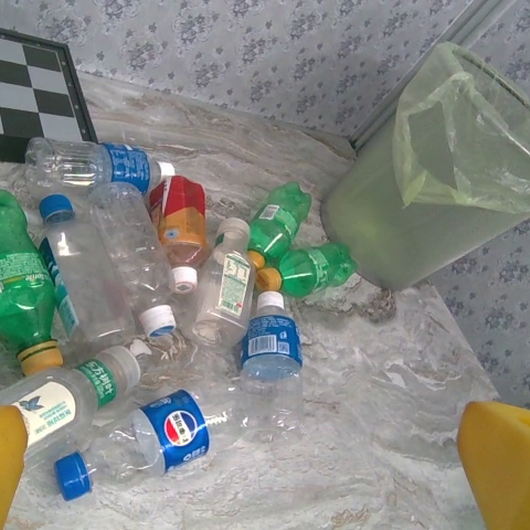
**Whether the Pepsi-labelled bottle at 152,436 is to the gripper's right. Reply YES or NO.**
NO

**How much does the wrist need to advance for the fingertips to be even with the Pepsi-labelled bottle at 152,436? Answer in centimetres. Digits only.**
17.1

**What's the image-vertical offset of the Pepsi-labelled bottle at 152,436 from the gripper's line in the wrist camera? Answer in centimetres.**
18.7 down

